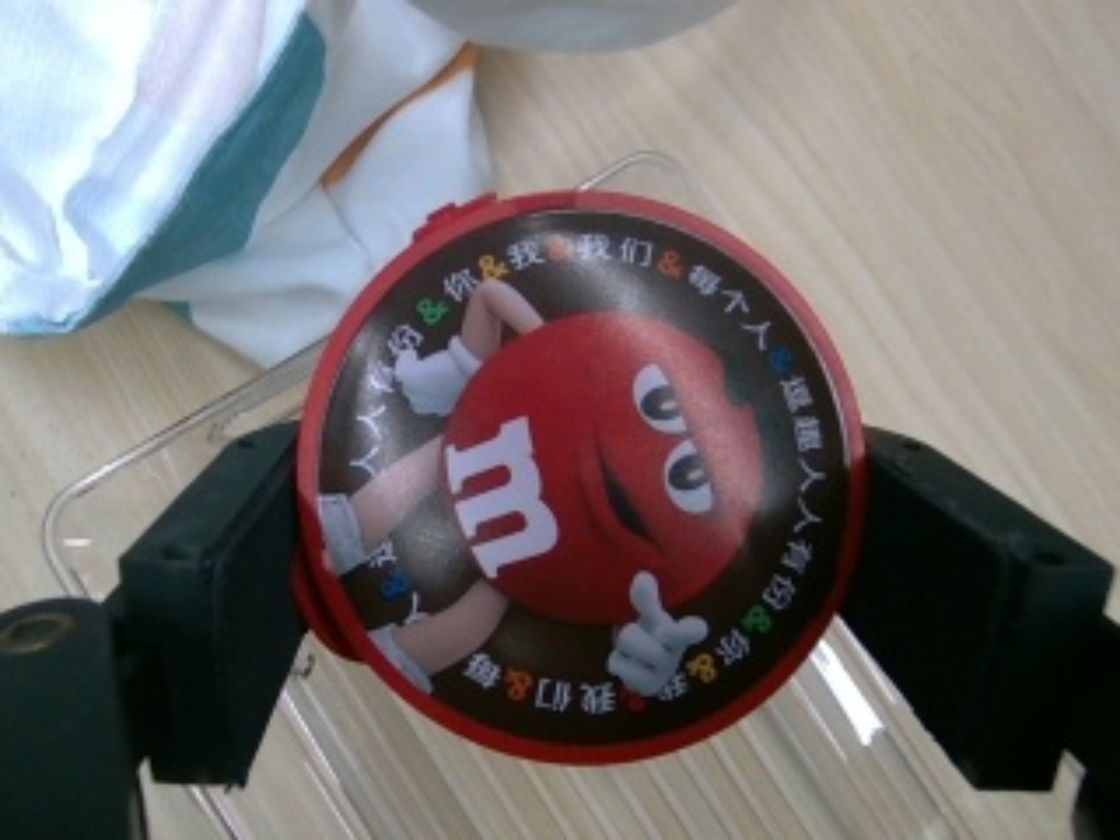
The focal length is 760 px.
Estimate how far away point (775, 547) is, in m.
0.075
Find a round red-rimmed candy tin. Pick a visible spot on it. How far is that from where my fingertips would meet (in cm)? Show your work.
Where the fingertips would meet: at (559, 463), depth ≈ 11.2 cm
Round red-rimmed candy tin: at (579, 432), depth ≈ 7.4 cm
Forward = object depth − fingertip depth = 7.4 − 11.2 = -3.8 cm
Right of the fingertips ≈ -0.1 cm
Down from the fingertips ≈ -0.5 cm
Distance = √(forward² + right² + down²) = √((-3.8)² + (-0.1)² + (-0.5)²) = 3.8 cm
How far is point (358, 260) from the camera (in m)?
0.212
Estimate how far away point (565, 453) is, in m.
0.074
